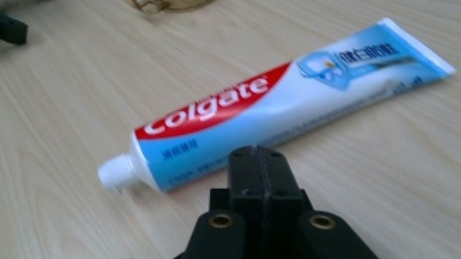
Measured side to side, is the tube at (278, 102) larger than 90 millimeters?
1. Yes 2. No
2

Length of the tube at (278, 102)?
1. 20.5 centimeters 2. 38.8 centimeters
1

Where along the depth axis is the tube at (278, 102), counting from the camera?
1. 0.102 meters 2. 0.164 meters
2

